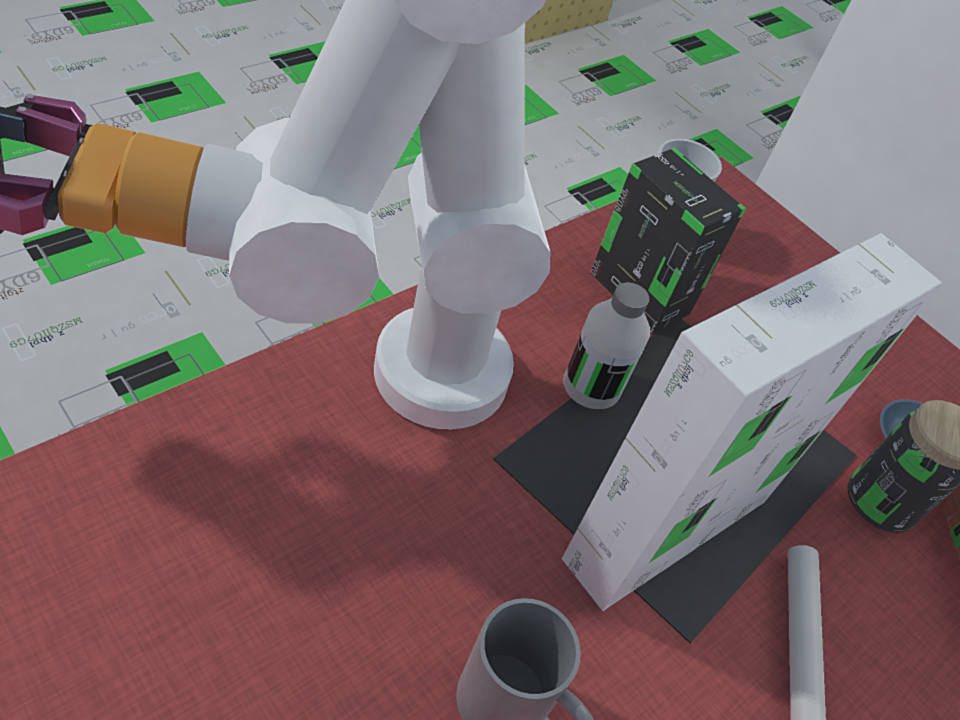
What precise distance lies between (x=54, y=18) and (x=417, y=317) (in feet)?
6.571

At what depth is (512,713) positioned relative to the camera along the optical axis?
594mm

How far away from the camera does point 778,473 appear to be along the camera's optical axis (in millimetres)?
752

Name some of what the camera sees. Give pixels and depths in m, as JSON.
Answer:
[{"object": "box", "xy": [742, 411], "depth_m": 0.524}]

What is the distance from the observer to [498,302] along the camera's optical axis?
2.292 feet

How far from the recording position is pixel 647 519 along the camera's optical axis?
2.050ft

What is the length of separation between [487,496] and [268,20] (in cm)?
204.6

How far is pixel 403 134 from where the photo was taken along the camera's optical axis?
22.18 inches

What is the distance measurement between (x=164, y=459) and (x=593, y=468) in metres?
0.367

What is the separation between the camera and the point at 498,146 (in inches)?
23.69

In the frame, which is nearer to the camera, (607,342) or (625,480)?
(625,480)

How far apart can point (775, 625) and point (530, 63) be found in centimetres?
208.1

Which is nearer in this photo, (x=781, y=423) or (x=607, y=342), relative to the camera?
(x=781, y=423)

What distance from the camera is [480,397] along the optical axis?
0.795 metres

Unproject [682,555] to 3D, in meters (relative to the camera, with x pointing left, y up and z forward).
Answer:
(-0.170, -0.164, 0.758)

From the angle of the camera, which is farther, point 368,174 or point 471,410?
point 471,410

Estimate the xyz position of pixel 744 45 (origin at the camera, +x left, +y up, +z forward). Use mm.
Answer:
(-825, 981, 2821)

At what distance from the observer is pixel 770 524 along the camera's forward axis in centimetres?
80.4
